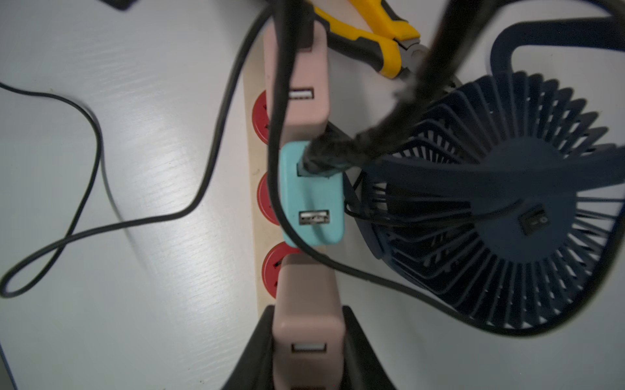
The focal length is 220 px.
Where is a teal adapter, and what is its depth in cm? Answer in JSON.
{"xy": [311, 195], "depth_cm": 8.6}
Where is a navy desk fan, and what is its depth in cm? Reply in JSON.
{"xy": [495, 233], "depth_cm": 11.0}
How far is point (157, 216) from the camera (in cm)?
15.6
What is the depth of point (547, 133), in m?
0.114
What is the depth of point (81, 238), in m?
0.151
